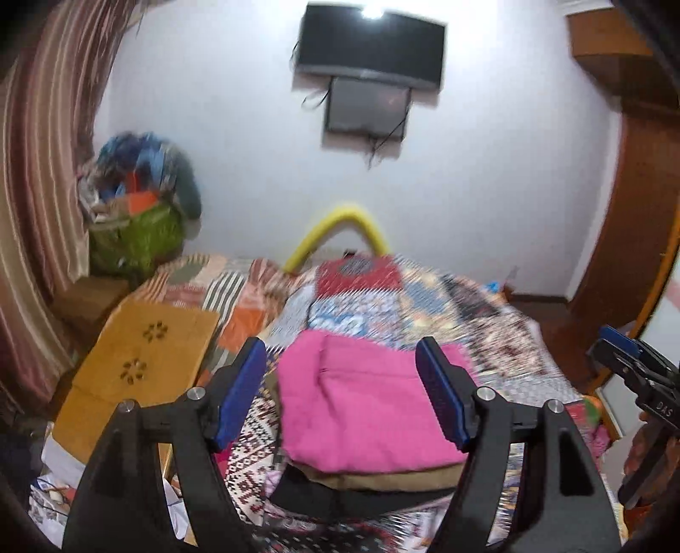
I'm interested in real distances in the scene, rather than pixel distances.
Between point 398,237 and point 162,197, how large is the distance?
1.36 metres

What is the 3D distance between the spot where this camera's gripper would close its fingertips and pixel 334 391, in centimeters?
15.5

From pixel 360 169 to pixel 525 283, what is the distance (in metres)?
1.57

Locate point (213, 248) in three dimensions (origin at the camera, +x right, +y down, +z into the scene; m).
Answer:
(-0.797, -0.159, 1.478)

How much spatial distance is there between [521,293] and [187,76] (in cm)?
277.6

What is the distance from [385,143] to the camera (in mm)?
1225

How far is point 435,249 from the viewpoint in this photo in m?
1.55

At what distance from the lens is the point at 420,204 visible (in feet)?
4.60

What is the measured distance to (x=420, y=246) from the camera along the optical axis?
153.4cm

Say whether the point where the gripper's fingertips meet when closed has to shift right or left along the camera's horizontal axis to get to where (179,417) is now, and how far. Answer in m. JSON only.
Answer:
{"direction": "left", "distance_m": 0.050}

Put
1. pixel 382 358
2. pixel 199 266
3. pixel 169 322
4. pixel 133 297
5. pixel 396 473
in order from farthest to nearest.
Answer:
pixel 199 266 → pixel 133 297 → pixel 169 322 → pixel 382 358 → pixel 396 473

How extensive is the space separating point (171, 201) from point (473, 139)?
1.72m

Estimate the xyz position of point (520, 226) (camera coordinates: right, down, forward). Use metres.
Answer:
(1.229, -0.328, 1.469)

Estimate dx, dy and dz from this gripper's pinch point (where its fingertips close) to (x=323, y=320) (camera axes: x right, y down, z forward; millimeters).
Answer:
(-41, 72, 466)

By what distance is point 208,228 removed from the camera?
4.618 ft

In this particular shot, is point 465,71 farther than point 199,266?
Yes

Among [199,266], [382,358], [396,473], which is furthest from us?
[199,266]

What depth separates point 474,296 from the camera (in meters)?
0.71

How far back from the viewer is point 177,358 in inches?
19.47

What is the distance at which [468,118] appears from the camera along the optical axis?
113.6 centimetres

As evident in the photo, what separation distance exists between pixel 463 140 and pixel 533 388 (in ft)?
4.25

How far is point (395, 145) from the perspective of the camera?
1.23 m

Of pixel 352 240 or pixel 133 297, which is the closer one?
pixel 133 297

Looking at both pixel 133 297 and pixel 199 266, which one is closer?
pixel 133 297

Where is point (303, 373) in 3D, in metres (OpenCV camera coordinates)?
(-0.044, 0.113, 0.281)

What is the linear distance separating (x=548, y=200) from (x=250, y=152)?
1.95 meters

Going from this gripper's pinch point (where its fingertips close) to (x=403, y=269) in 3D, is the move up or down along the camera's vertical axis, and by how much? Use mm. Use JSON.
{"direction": "up", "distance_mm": 49}
